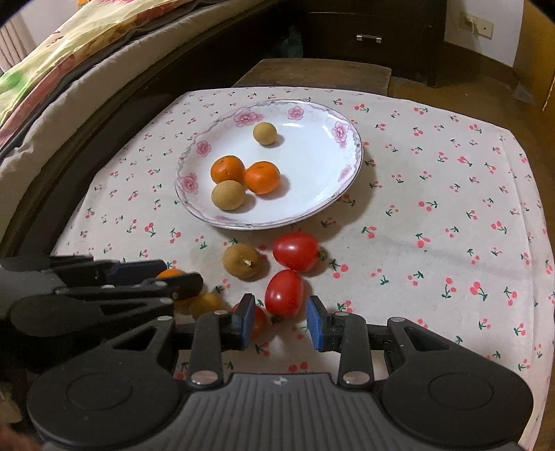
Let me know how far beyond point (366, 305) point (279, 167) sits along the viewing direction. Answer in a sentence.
It's 7.7 cm deeper.
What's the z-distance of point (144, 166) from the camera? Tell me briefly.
Maybe 31.3 cm.
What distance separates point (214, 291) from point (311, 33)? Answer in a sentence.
I get 101.9 cm.
